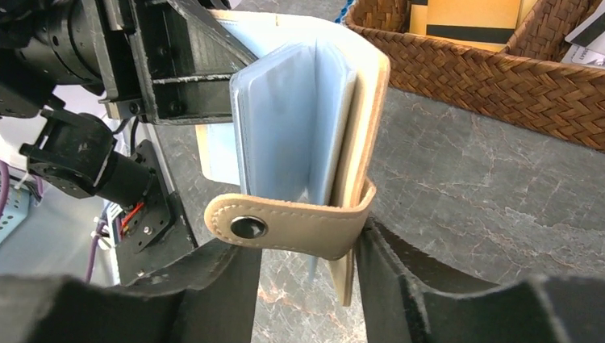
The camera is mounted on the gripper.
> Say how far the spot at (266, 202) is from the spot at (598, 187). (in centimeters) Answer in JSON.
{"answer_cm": 24.1}
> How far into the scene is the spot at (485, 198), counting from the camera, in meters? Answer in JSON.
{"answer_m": 0.257}
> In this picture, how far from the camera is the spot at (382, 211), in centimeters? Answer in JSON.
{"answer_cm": 29.7}
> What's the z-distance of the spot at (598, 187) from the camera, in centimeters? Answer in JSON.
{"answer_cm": 22.2}
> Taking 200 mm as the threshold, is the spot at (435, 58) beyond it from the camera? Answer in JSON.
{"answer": true}
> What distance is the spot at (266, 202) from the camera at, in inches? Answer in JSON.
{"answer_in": 3.7}
